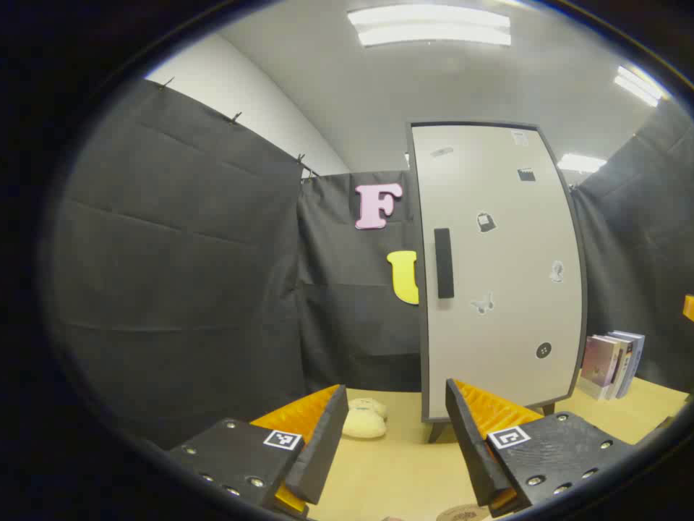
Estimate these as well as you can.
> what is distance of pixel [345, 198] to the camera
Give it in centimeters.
144.3 cm.
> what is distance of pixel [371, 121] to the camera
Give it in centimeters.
234.8 cm.
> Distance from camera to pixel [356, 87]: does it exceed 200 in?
No.
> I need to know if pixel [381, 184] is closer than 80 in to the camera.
Yes.
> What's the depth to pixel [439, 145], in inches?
19.7 in.
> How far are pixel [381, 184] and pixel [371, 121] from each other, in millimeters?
1630 mm.
